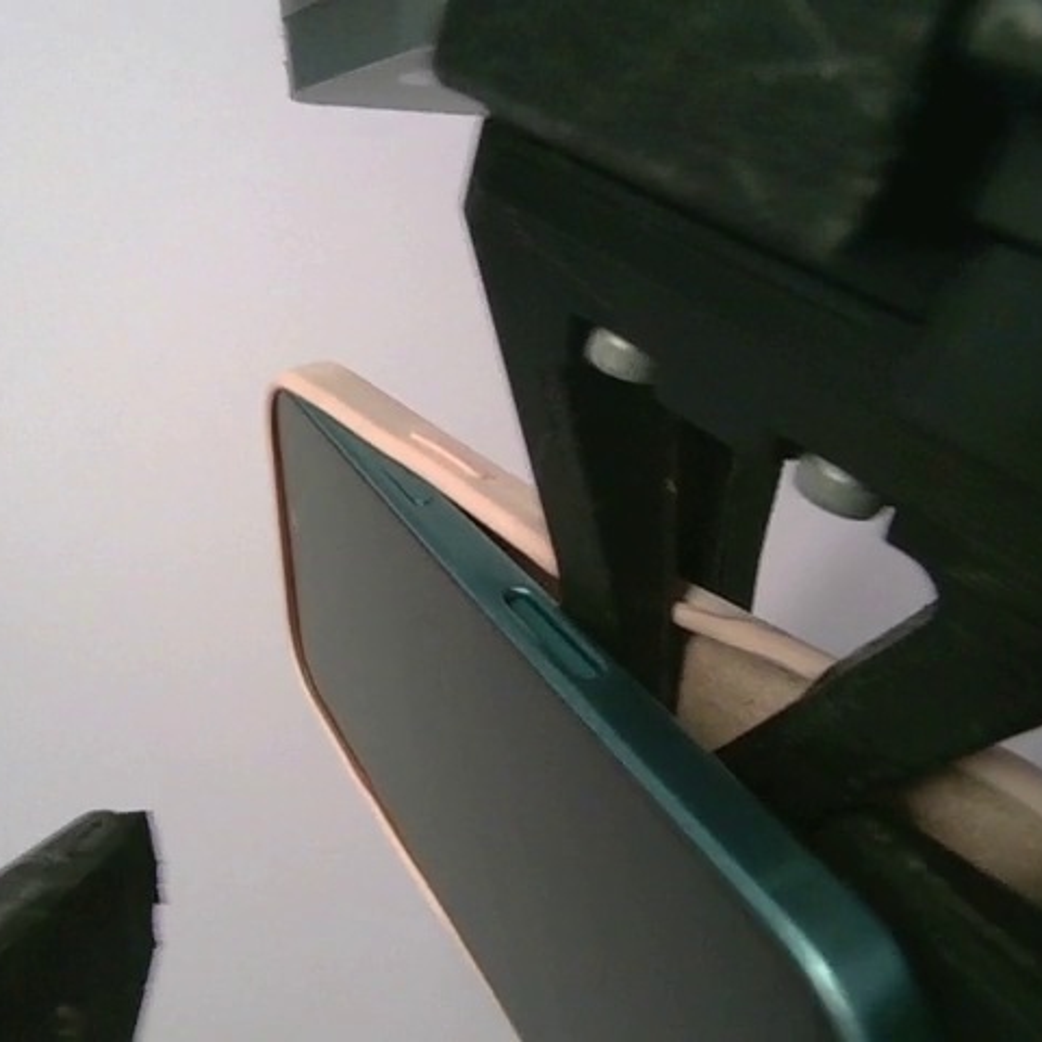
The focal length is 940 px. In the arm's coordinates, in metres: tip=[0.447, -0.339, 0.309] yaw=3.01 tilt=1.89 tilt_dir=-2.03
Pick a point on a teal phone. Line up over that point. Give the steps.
Teal phone: at (645, 910)
Going straight down, the gripper lands at: (600, 982)
Error right in the image ≈ 0.010 m
Error up in the image ≈ -0.007 m (as if seen from straight overhead; perspective puts the point's pixel above the landing spot)
Image right, in the arm's axes = (cos(yaw), sin(yaw)) = (cos(3.01), sin(3.01)) = (-0.991, 0.131)
Image up, in the arm's axes = (-sin(yaw), cos(yaw)) = (-0.131, -0.991)
Move = error right × image right + error up × image up = 0.010 × (-0.991, 0.131) + (-0.007) × (-0.131, -0.991) = (-0.009, 0.008) m
Target = tip + move = (0.447, -0.339) + (-0.009, 0.008) = (0.438, -0.331) m
Length of the move = √((-0.009)² + 0.008²) = 0.012 m
Lined up to begin with (within 0.02 m)? 0.012 < 0.02, so yes
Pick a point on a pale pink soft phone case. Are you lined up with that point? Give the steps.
Pale pink soft phone case: at (990, 808)
Going straight down, the gripper lands at: (600, 982)
Error right in the image ≈ 0.038 m
Error up in the image ≈ -0.018 m (as if seen from straight overhead; perspective puts the point's pixel above the landing spot)
Image right, in the arm's axes = (cos(yaw), sin(yaw)) = (cos(3.01), sin(3.01)) = (-0.991, 0.131)
Image up, in the arm's axes = (-sin(yaw), cos(yaw)) = (-0.131, -0.991)
Move = error right × image right + error up × image up = 0.038 × (-0.991, 0.131) + (-0.018) × (-0.131, -0.991) = (-0.035, 0.023) m
Target = tip + move = (0.447, -0.339) + (-0.035, 0.023) = (0.412, -0.316) m
Length of the move = √((-0.035)² + 0.023²) = 0.042 m
Lined up (within 0.02 m)? 0.042 ≥ 0.02, so no
